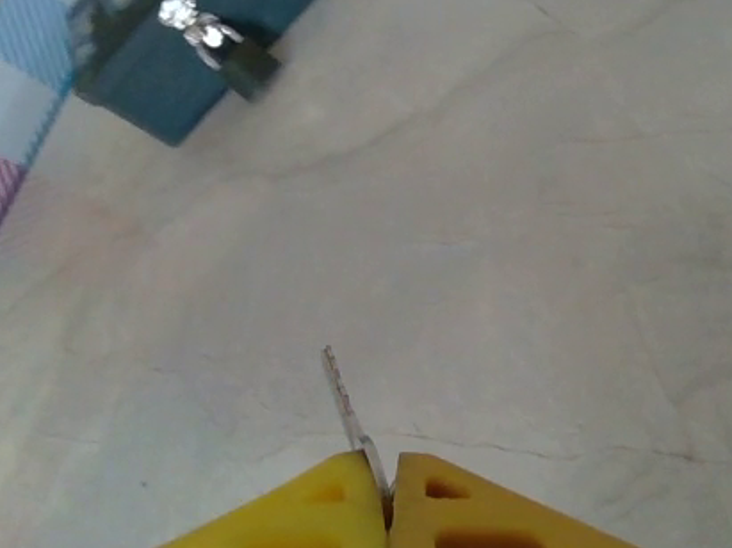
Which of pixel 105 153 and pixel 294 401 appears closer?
pixel 294 401

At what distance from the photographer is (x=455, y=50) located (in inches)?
13.23

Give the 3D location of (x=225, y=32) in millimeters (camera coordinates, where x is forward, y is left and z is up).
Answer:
(419, 86, 147)

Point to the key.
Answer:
(348,401)

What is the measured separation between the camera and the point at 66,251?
535 mm

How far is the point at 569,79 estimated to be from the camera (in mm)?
284

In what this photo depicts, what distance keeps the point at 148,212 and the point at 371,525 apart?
43.2 centimetres

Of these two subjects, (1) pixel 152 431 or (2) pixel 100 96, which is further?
(2) pixel 100 96

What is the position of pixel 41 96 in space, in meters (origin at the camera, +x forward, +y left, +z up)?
(0.724, 0.339, 0.186)

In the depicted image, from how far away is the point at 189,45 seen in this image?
0.428 metres

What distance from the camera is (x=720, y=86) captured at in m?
0.240

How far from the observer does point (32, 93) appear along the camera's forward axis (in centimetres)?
71.8

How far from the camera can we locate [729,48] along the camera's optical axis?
0.796 feet

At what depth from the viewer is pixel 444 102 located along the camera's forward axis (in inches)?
12.89

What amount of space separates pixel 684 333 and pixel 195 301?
26.7cm

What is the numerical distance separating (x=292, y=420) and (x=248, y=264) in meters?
0.100

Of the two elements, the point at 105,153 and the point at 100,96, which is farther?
the point at 105,153

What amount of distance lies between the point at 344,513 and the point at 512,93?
0.257m
